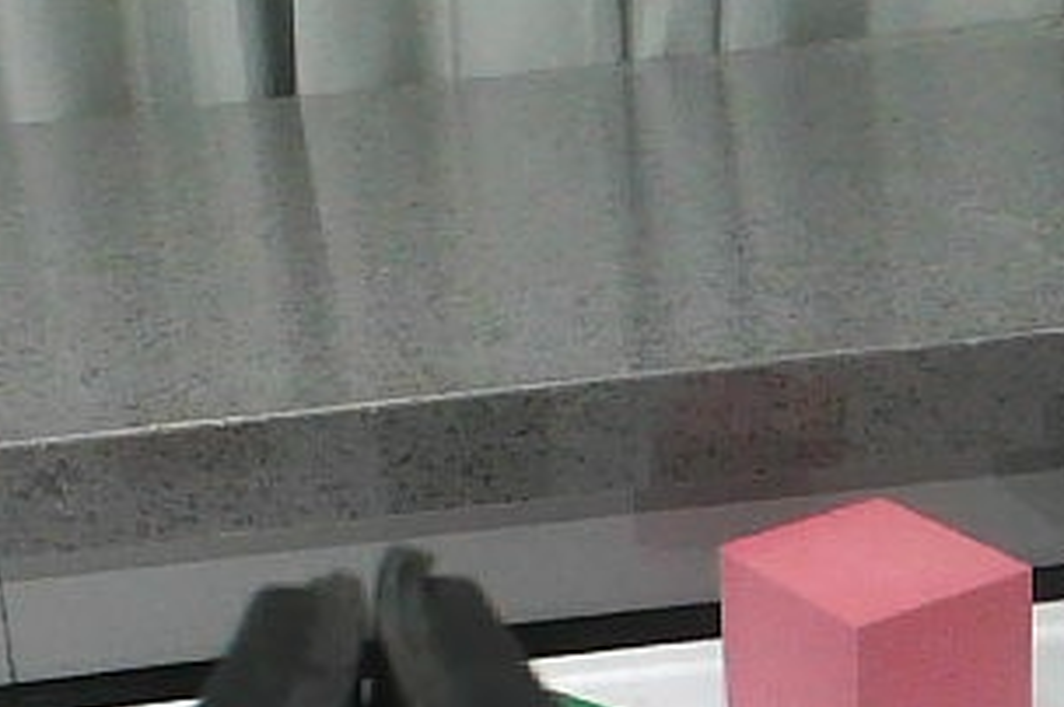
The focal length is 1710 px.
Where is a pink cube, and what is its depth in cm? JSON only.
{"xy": [876, 628], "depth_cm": 45.3}
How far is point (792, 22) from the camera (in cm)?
118.2
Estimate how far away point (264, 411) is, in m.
0.547
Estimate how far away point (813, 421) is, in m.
0.548
